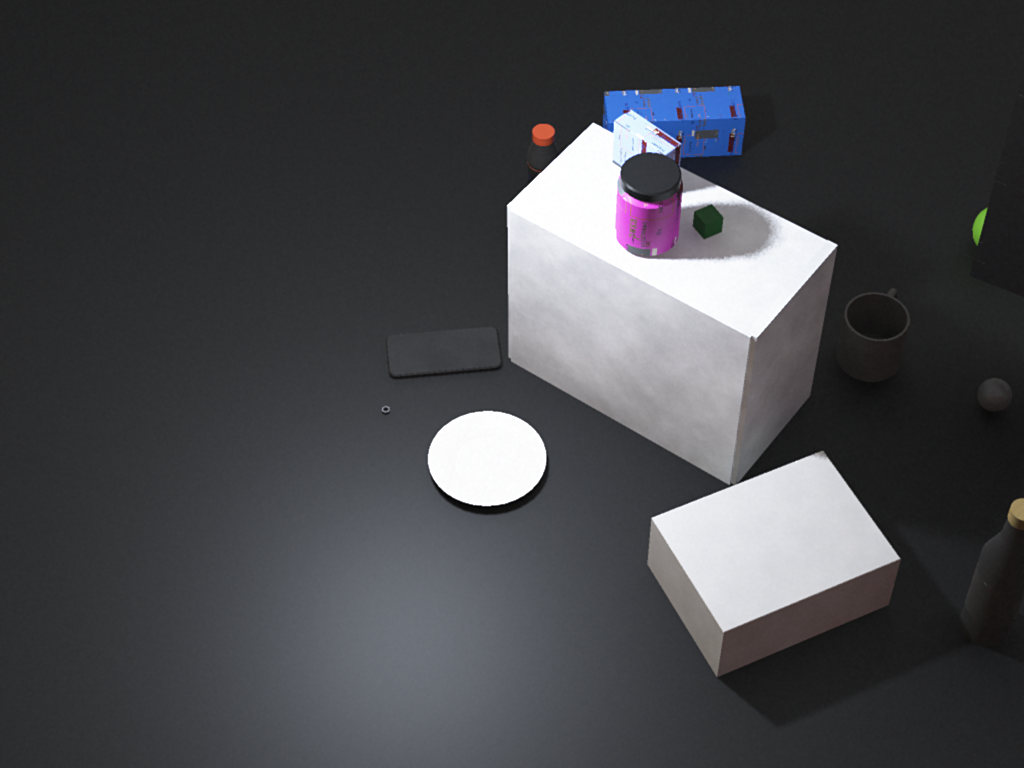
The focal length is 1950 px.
(1) Depth to the box located at (771, 562), please. Roughly is fine. Reply in plain English.
Solution: The depth is 2.2 meters.
(2) Tell me the distance from the viewpoint to the surface at (670, 460). Roughly is fine. Reply in plain English.
Solution: Close to 2.4 meters.
(3) Let me know the depth of the jar located at (648, 204). Roughly is fine. Reply in plain English.
Solution: I'd estimate 2.2 meters.
